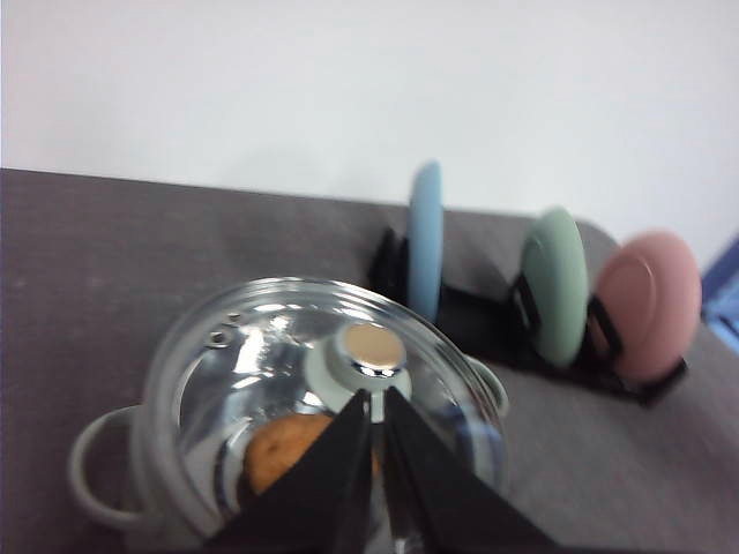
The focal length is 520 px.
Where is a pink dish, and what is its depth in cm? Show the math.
Location: (648, 289)
Edges: (636, 238), (669, 371)
Apparent span = √((669 − 636)² + (371 − 238)²) = 137 px
True span ≈ 16.6 cm
Distance = focal length × true span / apparent span = 520 × 16.6 / 137 = 63.0 cm
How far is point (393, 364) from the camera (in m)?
0.316
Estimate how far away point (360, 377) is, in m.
0.309
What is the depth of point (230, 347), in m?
0.378
